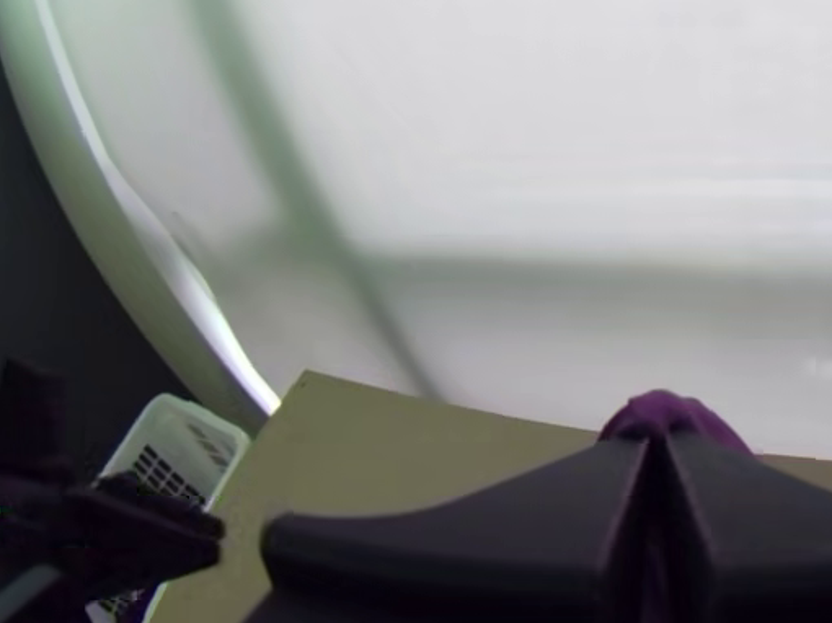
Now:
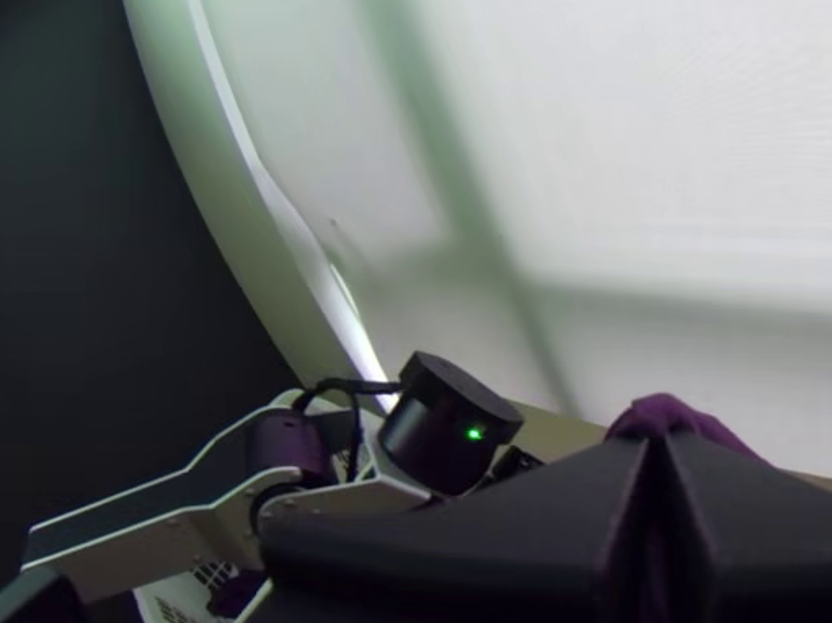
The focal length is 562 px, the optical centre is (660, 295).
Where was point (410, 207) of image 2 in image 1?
[242, 189]
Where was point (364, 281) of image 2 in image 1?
[214, 274]
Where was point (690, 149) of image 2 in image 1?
[501, 91]
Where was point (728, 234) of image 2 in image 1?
[552, 184]
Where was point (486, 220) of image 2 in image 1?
[312, 194]
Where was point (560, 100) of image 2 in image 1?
[365, 53]
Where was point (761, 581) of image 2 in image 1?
on the gripper
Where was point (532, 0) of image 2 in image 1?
out of view
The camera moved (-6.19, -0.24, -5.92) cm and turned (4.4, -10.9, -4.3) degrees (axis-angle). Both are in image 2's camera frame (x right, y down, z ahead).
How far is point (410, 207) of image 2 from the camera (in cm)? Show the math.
Match in image 1: (242, 189)
Lens distortion: too large to triangulate
Estimated depth ≈ 73.6 cm
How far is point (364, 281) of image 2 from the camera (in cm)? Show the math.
Match in image 1: (214, 274)
Lens distortion: too large to triangulate
Estimated depth ≈ 92.6 cm
